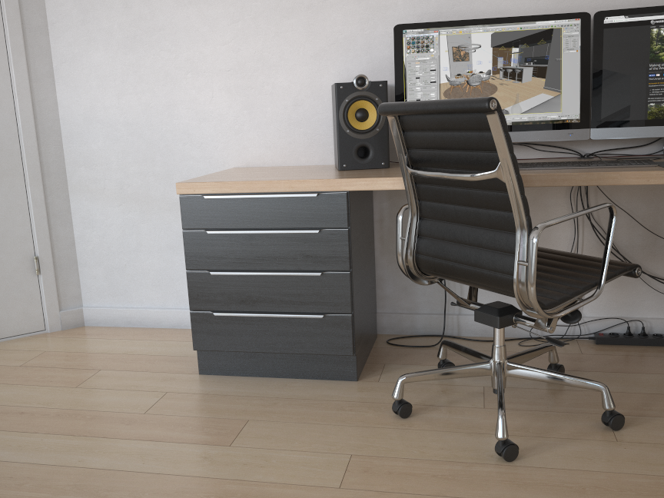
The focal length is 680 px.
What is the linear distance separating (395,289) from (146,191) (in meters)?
1.22

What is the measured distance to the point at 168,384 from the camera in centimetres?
254

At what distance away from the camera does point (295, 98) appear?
289cm

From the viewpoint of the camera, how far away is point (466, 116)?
183cm

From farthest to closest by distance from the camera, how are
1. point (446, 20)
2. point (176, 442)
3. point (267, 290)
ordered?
point (446, 20), point (267, 290), point (176, 442)

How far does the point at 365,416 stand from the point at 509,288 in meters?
0.66

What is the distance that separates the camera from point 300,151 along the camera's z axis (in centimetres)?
293

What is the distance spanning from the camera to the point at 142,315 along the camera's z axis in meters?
3.24

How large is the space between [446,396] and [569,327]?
2.60 ft

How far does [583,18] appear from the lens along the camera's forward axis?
251 cm

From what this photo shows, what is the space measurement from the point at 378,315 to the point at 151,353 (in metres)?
0.99

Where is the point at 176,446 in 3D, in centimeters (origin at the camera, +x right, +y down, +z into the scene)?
(-47, 60, 207)

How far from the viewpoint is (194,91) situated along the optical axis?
117 inches

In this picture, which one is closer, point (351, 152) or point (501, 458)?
point (501, 458)

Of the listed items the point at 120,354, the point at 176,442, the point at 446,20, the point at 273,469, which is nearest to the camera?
the point at 273,469

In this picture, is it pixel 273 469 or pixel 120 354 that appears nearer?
pixel 273 469

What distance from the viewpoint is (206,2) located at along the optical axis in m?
2.88

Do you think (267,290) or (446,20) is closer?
(267,290)

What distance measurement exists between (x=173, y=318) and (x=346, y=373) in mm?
1081

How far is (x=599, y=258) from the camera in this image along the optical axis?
217 centimetres

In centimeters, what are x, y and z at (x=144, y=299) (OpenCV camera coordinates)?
(-89, 24, 324)

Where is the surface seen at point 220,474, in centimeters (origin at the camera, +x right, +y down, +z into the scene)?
(-31, 63, 189)

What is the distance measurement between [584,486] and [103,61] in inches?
100
